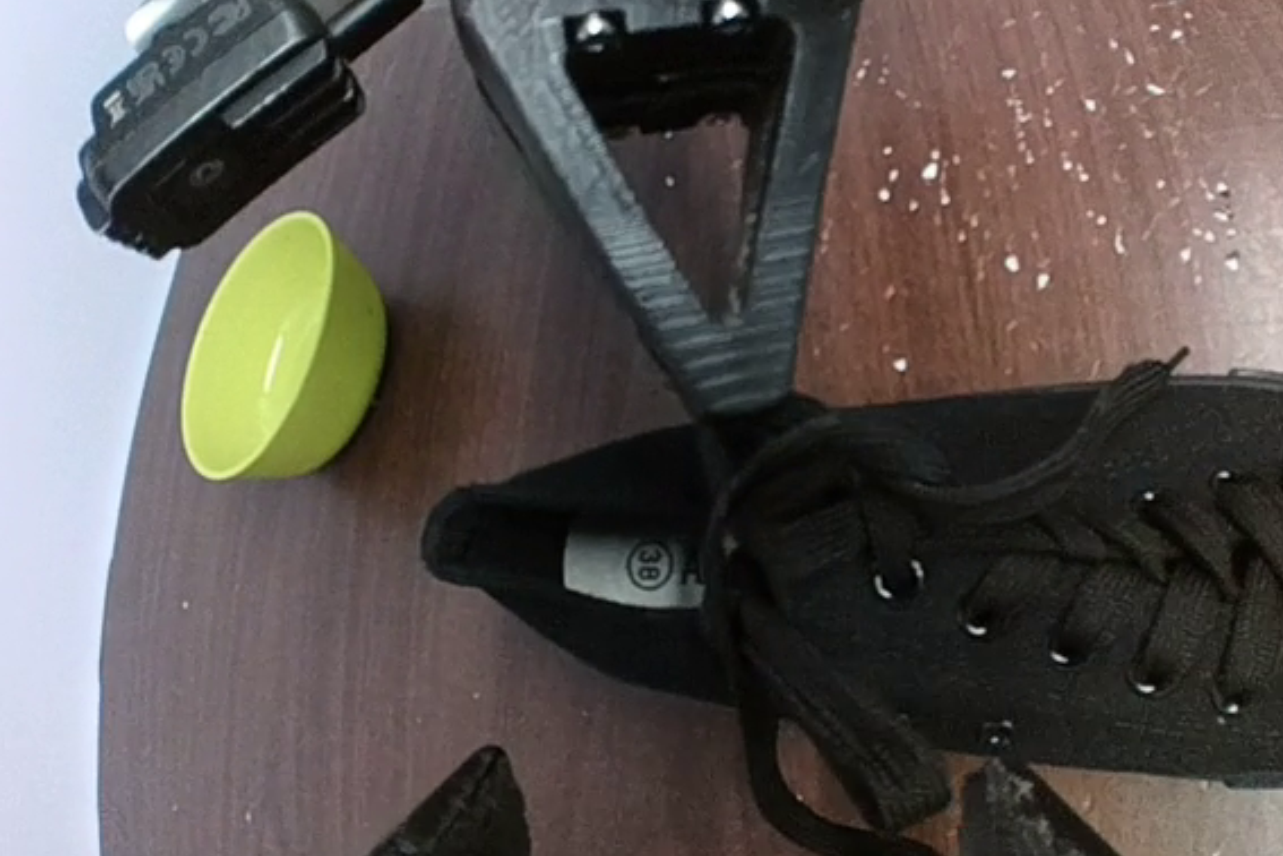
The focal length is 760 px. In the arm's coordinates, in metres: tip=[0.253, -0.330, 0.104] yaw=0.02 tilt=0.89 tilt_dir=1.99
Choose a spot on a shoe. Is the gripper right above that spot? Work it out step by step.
Shoe: pixel (1159, 574)
Going straight down, the gripper lands at: (904, 741)
Error right in the image ≈ 0.060 m
Error up in the image ≈ 0.030 m
Image right, in the arm's axes = (cos(yaw), sin(yaw)) = (cos(0.02), sin(0.02)) = (1.000, 0.020)
Image up, in the arm's axes = (-sin(yaw), cos(yaw)) = (-0.020, 1.000)
Move = error right × image right + error up × image up = 0.060 × (1.000, 0.020) + 0.030 × (-0.020, 1.000) = (0.059, 0.031) m
Goal = tip + move = (0.253, -0.330) + (0.059, 0.031) = (0.312, -0.299) m
Length of the move = √(0.059² + 0.031²) = 0.067 m
Lined up (within 0.02 m)? 0.067 ≥ 0.02, so no
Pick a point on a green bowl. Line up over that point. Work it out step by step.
Green bowl: pixel (290, 343)
Going straight down, the gripper lands at: (904, 741)
Error right in the image ≈ -0.261 m
Error up in the image ≈ 0.151 m
Image right, in the arm's axes = (cos(yaw), sin(yaw)) = (cos(0.02), sin(0.02)) = (1.000, 0.020)
Image up, in the arm's axes = (-sin(yaw), cos(yaw)) = (-0.020, 1.000)
Move = error right × image right + error up × image up = -0.261 × (1.000, 0.020) + 0.151 × (-0.020, 1.000) = (-0.264, 0.146) m
Goal = tip + move = (0.253, -0.330) + (-0.264, 0.146) = (-0.011, -0.184) m
Length of the move = √((-0.264)² + 0.146²) = 0.302 m
Lined up before the move (within 0.02 m)? 0.302 ≥ 0.02, so no
